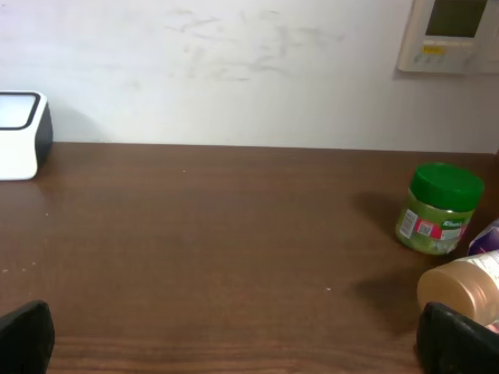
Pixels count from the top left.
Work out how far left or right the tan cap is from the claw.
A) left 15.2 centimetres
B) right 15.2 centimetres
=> B
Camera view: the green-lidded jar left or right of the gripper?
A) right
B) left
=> A
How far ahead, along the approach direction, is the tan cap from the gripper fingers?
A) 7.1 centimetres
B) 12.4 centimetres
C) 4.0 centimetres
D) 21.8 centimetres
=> B
